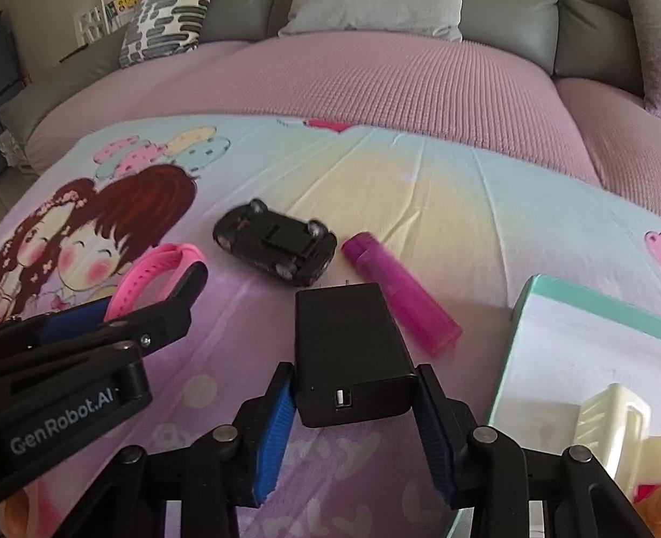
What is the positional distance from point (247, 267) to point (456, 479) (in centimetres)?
16.0

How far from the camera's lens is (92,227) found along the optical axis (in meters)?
0.24

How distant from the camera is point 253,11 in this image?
0.76 m

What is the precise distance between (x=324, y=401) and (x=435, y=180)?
0.18 metres

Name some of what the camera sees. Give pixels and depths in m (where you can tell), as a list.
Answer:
- magenta tube [397,293]: 0.163 m
- pink-covered grey sofa [397,66]: 0.409 m
- black charger block [348,352]: 0.114 m
- teal-rimmed white tray [517,336]

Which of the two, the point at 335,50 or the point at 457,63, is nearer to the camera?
the point at 457,63

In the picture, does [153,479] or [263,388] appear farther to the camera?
[263,388]

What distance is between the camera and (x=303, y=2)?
56.9cm

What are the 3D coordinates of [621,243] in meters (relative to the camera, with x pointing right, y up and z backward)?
(0.212, 0.022, -0.173)

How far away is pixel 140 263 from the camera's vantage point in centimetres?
16.4

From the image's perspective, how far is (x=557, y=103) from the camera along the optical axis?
0.37 metres

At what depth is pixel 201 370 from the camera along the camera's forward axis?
0.16m

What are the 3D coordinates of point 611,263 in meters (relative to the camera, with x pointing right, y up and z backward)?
(0.186, 0.006, -0.162)

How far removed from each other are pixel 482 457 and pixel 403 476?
0.07m

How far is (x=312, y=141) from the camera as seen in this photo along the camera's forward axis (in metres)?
0.28

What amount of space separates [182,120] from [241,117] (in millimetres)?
92

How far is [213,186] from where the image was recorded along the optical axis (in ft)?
0.81
